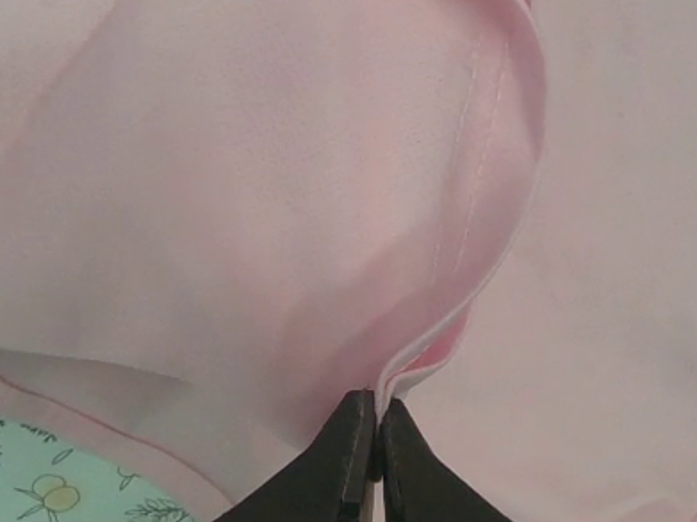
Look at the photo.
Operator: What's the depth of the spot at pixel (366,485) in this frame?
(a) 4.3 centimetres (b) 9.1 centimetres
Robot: b
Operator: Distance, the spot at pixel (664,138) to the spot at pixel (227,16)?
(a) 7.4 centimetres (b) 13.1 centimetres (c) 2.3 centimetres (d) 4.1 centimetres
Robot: b
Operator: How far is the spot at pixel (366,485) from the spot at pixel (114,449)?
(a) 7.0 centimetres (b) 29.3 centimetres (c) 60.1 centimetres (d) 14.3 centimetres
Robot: d
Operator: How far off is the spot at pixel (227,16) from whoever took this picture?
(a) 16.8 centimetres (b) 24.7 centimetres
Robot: a
